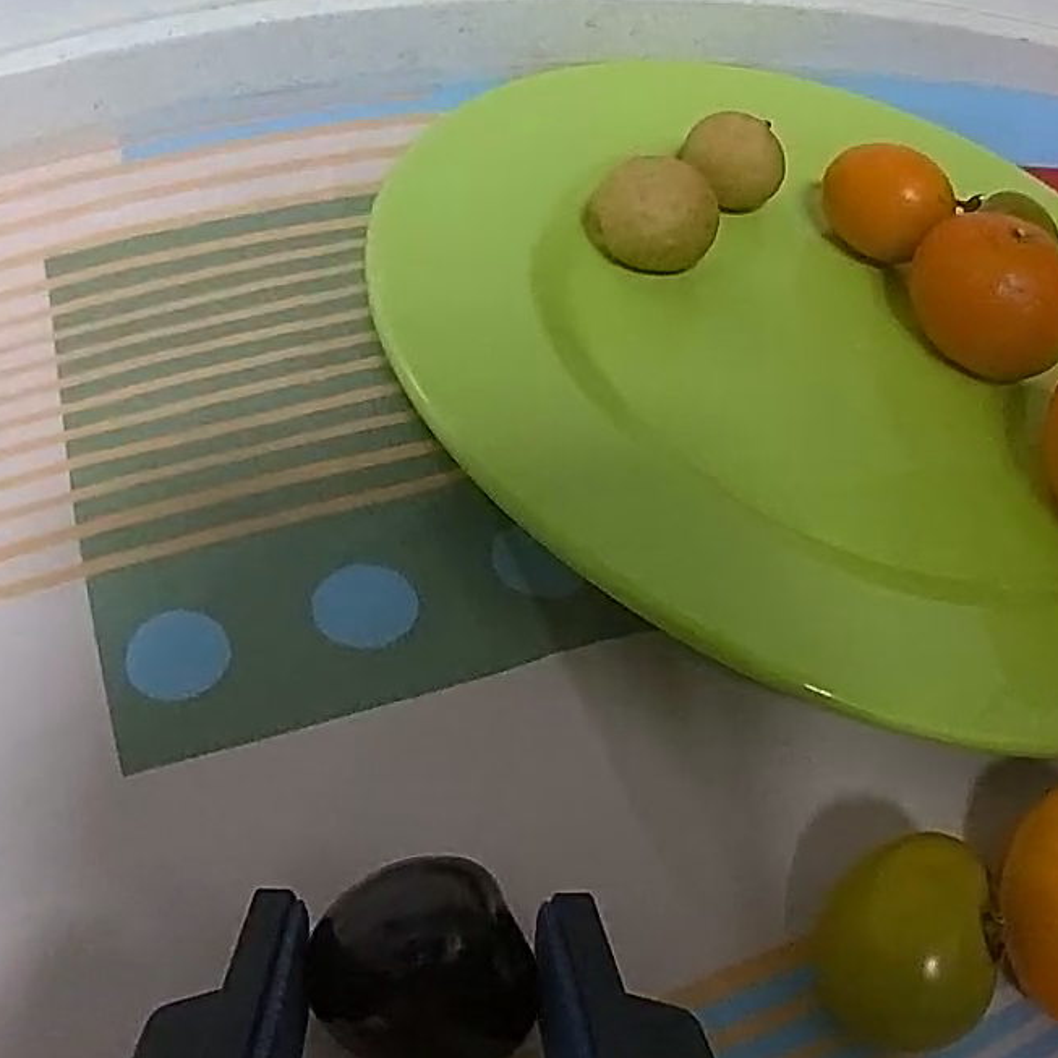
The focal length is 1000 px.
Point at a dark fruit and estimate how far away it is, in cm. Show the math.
Location: (418, 969)
Opposite edges: (325, 1025), (518, 925)
Apparent size = √((518 - 325)² + (1025 - 925)²) = 217 px
Physical size ≈ 2.5 cm
Distance = focal length · physical size / apparent size = 1000 · 2.5 / 217 = 11.5 cm
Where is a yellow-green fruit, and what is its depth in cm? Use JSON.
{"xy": [904, 969], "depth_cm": 10.9}
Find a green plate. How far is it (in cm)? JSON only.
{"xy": [742, 443], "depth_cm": 17.8}
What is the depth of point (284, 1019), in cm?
9.9
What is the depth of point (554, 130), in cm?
21.6
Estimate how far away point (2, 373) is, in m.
0.188
